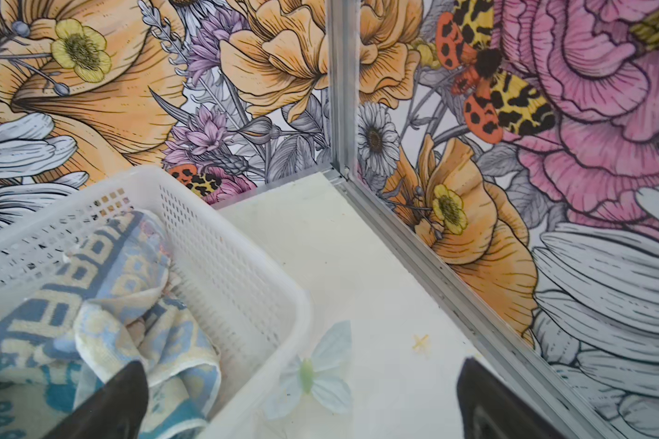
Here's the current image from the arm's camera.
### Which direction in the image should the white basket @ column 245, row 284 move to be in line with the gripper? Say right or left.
right

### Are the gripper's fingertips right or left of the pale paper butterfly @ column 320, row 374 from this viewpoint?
left

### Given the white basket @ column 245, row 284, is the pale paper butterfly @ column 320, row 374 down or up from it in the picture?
down

